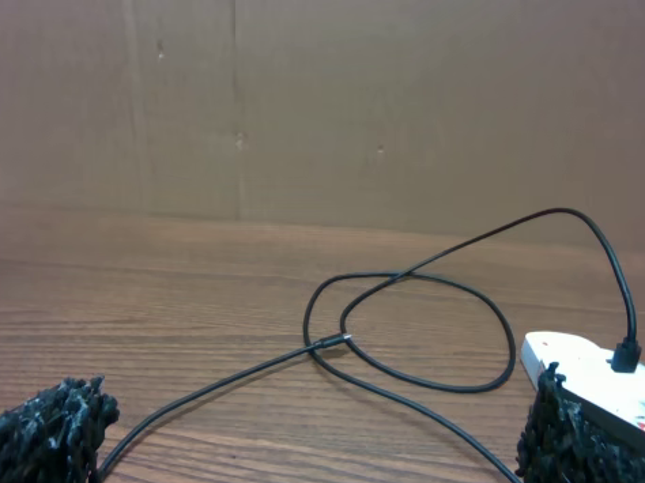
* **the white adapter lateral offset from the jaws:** 19.4 centimeters to the right
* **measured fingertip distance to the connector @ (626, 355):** 27.9 centimeters
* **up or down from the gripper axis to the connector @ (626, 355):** down
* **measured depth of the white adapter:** 27.9 centimeters
